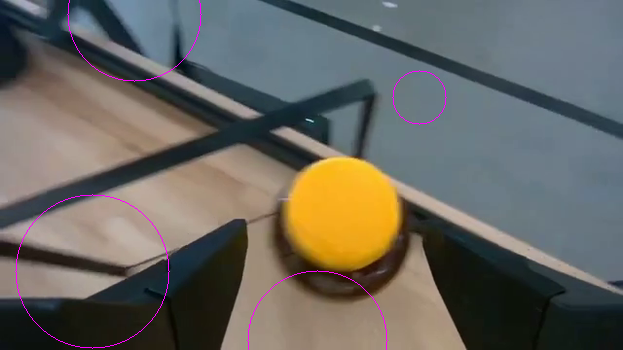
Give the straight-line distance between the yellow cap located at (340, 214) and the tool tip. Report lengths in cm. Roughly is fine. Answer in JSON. {"value_cm": 3}
